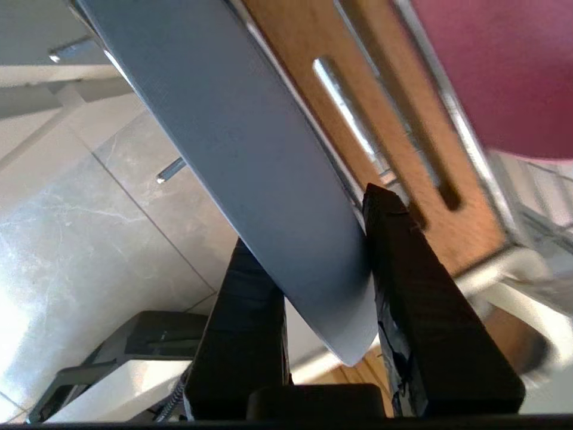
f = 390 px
At what distance from the camera does the brown slotted strip at pixel (x=380, y=119) appear?
Answer: 6.8 inches
What's the distance from my viewpoint to point (x=64, y=240)?
Answer: 31.9 inches
Distance of the brown slotted strip at pixel (x=380, y=119) relative to point (x=113, y=274)?
Answer: 31.6 inches
Estimate depth: point (x=364, y=19).
Answer: 6.4 inches
Which is further into the scene, point (x=74, y=348) or point (x=96, y=107)?
Answer: point (x=74, y=348)
Is point (x=113, y=274) or point (x=421, y=173) the nearer one?
Answer: point (x=421, y=173)
Could you check if point (x=293, y=21) is closer to the camera than 20 inches?
Answer: yes
How far is it from point (x=74, y=348) over to point (x=421, y=173)?
Answer: 38.3 inches
